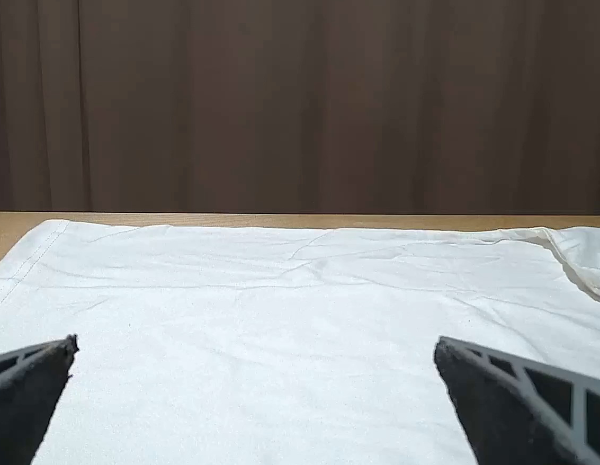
Operator: How much greater is the camera distance to pixel x=112, y=240 than to pixel x=533, y=440?
Robot: Around 30.7 centimeters
Operator: Pixel x=249, y=49 is it farther from camera than pixel x=364, y=414?
Robot: Yes
Operator: i need the depth for pixel x=545, y=33
Robot: Around 95.4 centimeters
Operator: As seen in the photo, which lies farther from the camera: pixel x=145, y=464 or pixel x=585, y=132?
Robot: Pixel x=585, y=132
Operator: How far from pixel x=533, y=440 is pixel x=364, y=414?
Robot: Around 15.8 centimeters
